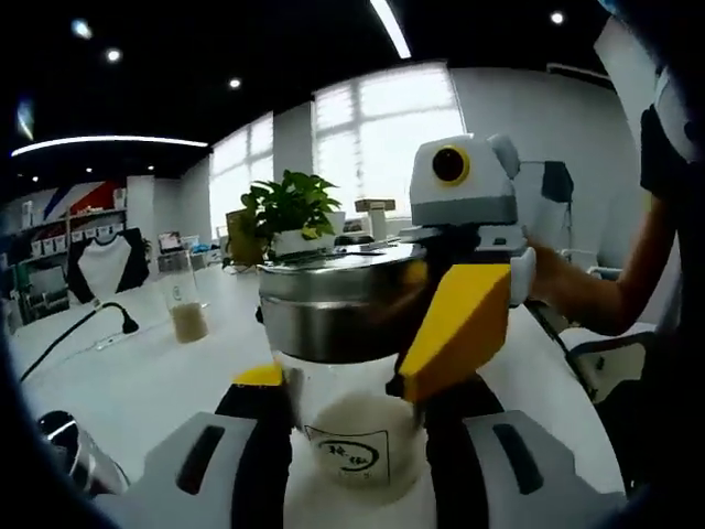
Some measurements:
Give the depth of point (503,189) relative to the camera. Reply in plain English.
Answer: The camera sees point (503,189) at a depth of 0.117 metres.
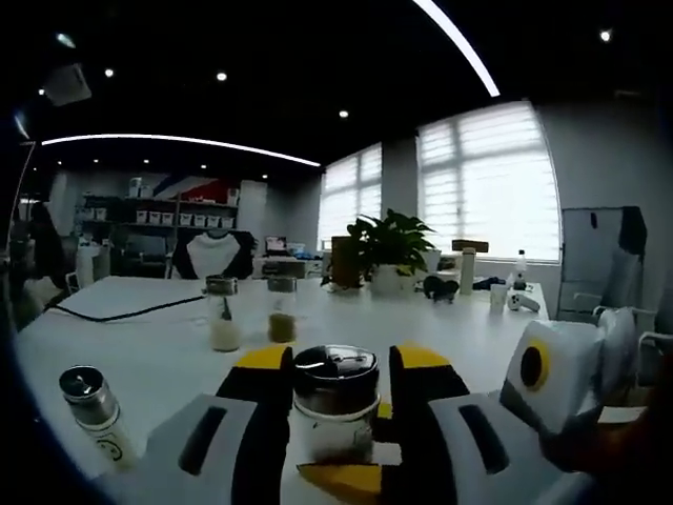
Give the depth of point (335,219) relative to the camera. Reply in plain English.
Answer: The camera sees point (335,219) at a depth of 4.069 metres.
